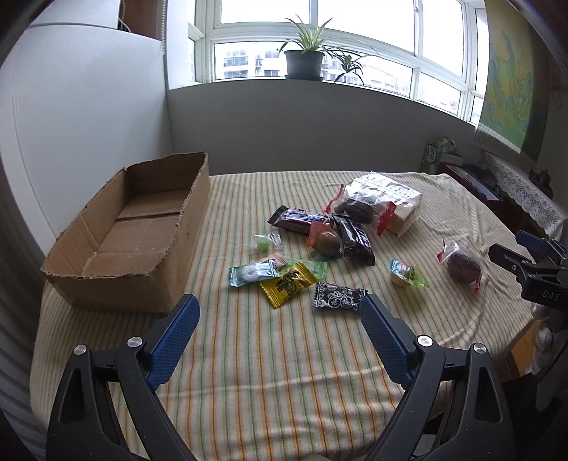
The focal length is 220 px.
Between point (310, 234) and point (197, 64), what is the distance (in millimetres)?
1406

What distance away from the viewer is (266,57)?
108.9cm

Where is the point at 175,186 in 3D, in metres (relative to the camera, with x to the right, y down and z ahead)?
(-0.181, -0.086, 0.342)

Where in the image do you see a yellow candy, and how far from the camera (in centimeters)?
[288,284], 19.6 centimeters

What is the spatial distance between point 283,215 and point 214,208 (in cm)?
10.8

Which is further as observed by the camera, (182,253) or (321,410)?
(182,253)

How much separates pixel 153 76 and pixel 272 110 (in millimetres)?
430

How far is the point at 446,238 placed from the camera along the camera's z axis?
0.264 m

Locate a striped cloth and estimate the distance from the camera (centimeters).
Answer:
(266,354), 15.1 centimeters

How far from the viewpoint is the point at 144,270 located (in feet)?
0.665

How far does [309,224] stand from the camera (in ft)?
0.839

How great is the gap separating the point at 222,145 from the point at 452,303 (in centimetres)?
79.8

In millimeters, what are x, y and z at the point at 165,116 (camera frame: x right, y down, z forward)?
(-397, -414, 598)

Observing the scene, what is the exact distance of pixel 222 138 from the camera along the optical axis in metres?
0.718

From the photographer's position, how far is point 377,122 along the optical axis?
2.410 feet

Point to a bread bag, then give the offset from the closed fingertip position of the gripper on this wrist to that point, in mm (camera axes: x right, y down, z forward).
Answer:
(391,202), offset (146, -79, 129)

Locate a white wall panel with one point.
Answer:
(78, 116)

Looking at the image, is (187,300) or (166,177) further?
(166,177)

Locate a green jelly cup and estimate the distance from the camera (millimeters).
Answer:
[404, 277], 188 millimeters

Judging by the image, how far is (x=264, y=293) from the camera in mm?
198

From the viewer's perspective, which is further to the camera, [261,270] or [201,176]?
[201,176]

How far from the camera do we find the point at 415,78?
115.3 cm

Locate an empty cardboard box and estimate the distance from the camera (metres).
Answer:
(142, 234), 0.255 metres
